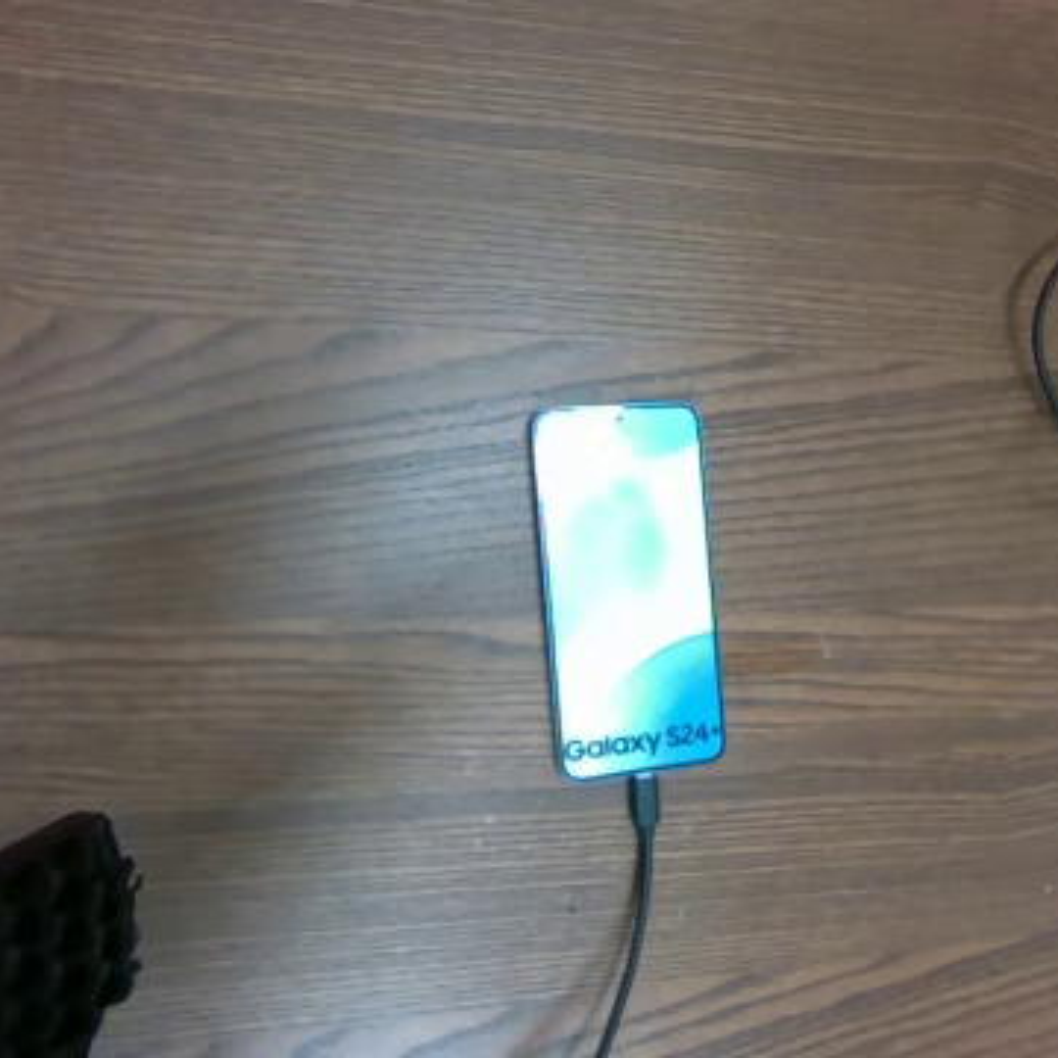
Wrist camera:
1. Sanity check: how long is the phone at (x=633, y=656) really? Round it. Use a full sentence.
At its longest, the phone at (x=633, y=656) measures roughly 6 in.
